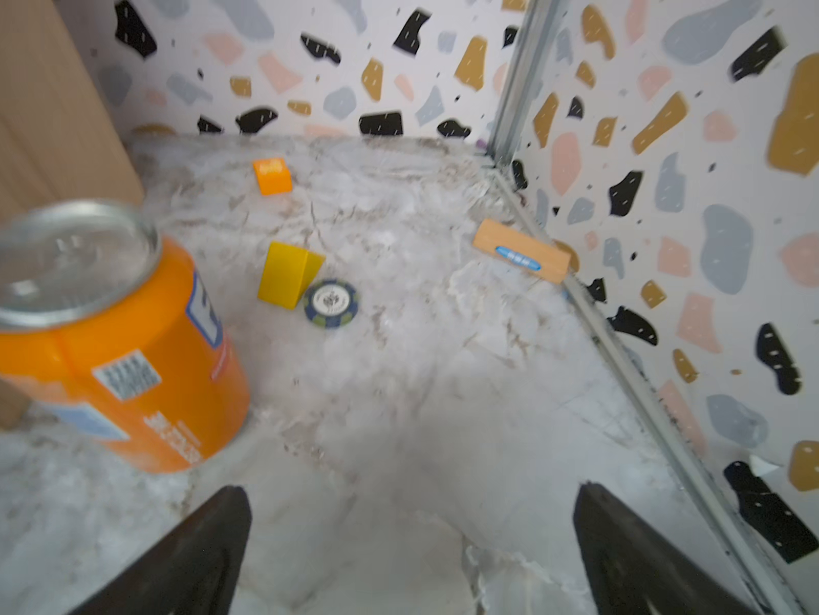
| measured depth of the orange can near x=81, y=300 | 0.106 m |
| end effector tip to the chip distance | 0.181 m |
| the orange can horizontal side vs hand | left |
| the orange can vertical offset from gripper line, end-effector frame | up: 0.042 m |
